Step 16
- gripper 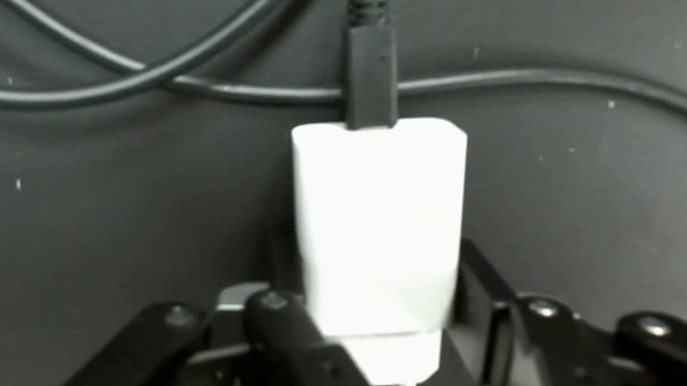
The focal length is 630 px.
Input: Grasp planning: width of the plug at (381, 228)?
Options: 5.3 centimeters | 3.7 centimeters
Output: 3.7 centimeters
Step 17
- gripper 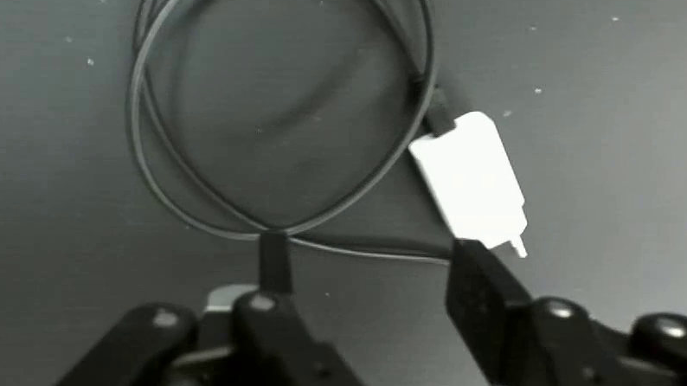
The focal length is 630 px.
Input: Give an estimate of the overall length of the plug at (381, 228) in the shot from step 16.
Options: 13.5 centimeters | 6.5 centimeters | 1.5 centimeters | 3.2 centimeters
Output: 6.5 centimeters
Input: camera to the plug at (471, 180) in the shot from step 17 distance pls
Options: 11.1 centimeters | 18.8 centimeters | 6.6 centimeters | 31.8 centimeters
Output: 31.8 centimeters
